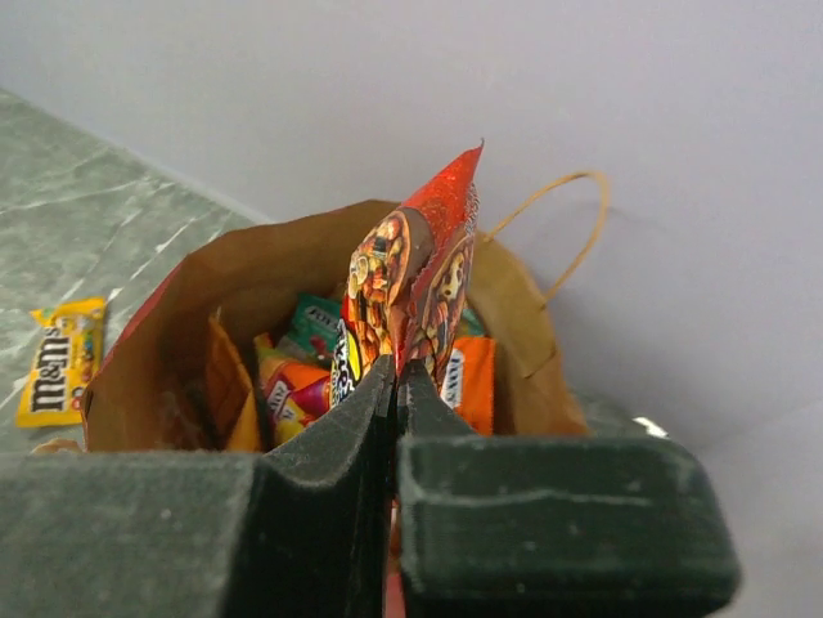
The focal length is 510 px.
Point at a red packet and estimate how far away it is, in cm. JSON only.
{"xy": [409, 269], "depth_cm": 14.6}
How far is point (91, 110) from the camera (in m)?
0.62
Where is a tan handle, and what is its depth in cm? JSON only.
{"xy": [598, 177], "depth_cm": 37.6}
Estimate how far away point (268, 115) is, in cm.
48.8
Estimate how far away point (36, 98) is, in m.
0.65
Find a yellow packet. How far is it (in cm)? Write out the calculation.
Position in the image: (70, 350)
Opposite edges: (52, 425), (72, 303)
Size in pixels = √((72 − 52)² + (425 − 303)²) = 124 px
Actual size ≈ 12.3 cm
Distance = focal length × actual size ÷ size in pixels = 510 × 12.3 ÷ 124 = 50.6 cm
